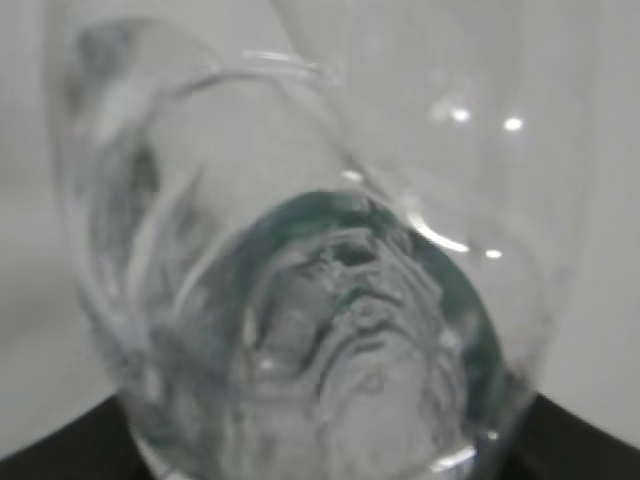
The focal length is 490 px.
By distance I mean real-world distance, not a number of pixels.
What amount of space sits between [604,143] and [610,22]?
0.277ft

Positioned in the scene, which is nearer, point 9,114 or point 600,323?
point 9,114

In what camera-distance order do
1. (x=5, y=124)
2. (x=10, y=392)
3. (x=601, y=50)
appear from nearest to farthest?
(x=10, y=392) → (x=5, y=124) → (x=601, y=50)

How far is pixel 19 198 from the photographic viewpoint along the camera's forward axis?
194mm

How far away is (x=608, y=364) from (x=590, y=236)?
11.1 cm

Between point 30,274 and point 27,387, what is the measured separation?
1.62 inches

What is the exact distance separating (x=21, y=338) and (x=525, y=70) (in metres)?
0.350

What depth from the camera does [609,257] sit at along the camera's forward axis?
0.387 metres

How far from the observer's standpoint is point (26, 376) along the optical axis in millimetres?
170

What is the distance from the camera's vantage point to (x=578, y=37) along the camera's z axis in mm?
356

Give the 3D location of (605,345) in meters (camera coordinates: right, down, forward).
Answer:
(0.231, 0.101, 0.405)

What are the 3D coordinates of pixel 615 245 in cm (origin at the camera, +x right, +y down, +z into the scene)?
(22.7, 1.8, 38.3)

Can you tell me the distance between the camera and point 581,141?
1.185ft

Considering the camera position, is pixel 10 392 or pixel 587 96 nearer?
pixel 10 392

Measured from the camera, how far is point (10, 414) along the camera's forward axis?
16.1 cm

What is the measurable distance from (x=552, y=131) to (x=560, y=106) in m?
0.019

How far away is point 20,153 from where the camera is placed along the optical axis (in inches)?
7.95

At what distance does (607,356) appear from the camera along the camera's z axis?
0.406m

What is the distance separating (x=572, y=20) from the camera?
14.01 inches

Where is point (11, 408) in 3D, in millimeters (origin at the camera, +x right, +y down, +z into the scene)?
(-102, 61, 162)

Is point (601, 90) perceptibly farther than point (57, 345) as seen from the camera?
Yes

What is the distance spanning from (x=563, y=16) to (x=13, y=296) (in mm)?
379

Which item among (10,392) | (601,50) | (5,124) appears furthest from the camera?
(601,50)
